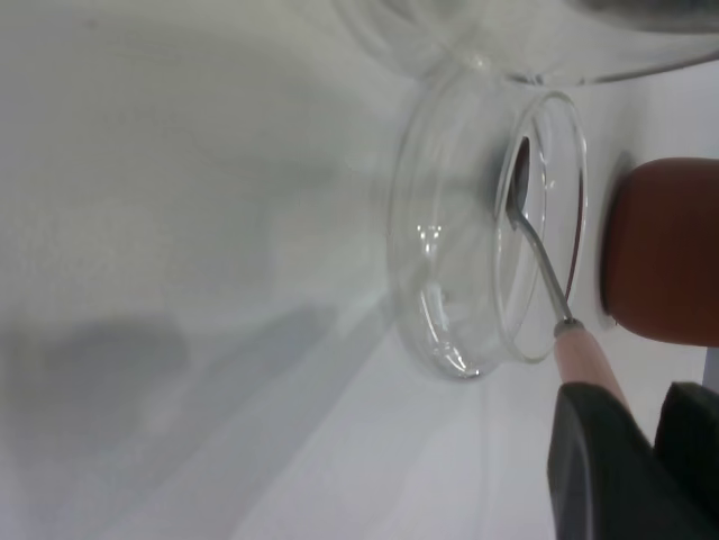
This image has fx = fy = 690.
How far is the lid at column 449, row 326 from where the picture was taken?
~20.7 centimeters.
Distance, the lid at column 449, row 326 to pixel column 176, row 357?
~10.5 centimeters.
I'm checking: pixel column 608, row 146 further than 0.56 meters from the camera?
No.
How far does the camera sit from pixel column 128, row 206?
~10.8 centimeters.
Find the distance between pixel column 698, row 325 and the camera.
~32.2 centimeters.
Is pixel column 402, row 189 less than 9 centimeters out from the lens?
No.
